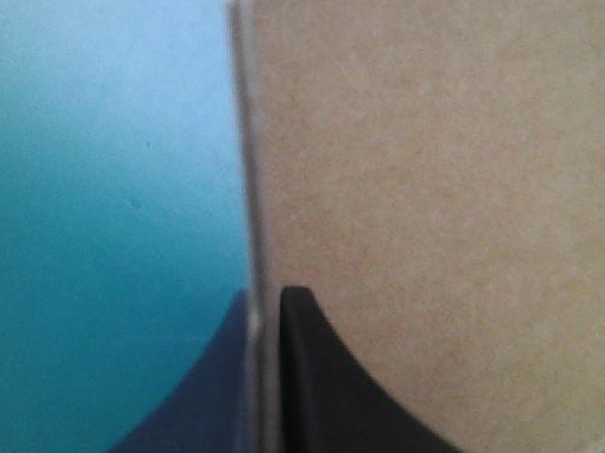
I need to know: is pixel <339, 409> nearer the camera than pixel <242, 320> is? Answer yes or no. Yes.
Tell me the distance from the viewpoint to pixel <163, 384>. Around 31.8 centimeters.
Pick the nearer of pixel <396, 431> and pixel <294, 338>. Pixel <396, 431>.
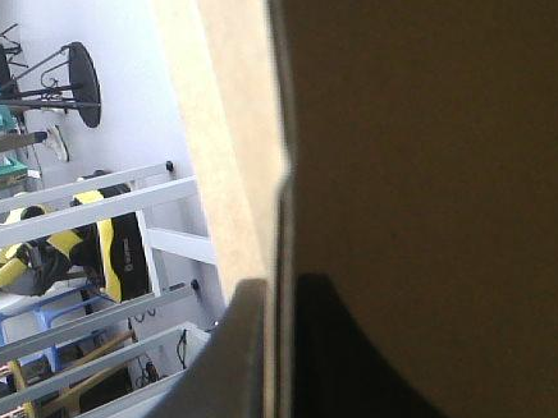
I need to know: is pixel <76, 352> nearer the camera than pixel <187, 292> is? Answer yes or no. No.
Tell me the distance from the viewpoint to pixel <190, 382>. Around 8.2 centimeters.
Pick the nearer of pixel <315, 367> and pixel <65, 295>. Pixel <315, 367>.
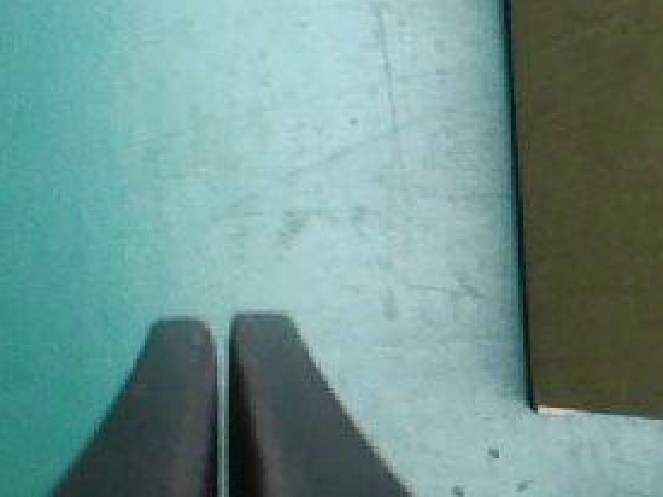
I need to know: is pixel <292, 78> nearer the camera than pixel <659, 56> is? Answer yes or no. No.
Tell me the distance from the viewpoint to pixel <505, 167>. Around 34.0 centimeters.
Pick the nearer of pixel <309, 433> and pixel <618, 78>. Pixel <309, 433>.
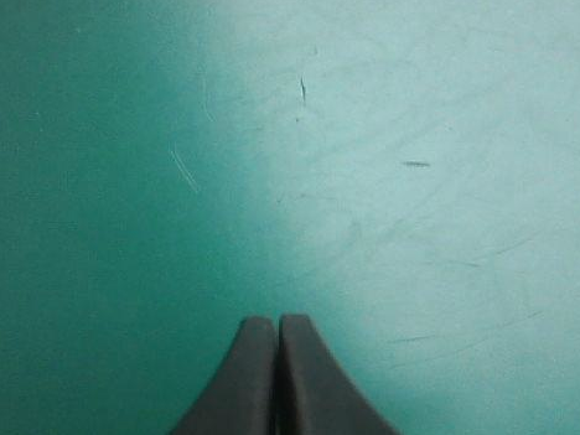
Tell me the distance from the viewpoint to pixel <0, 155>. Around 23.3 centimeters.
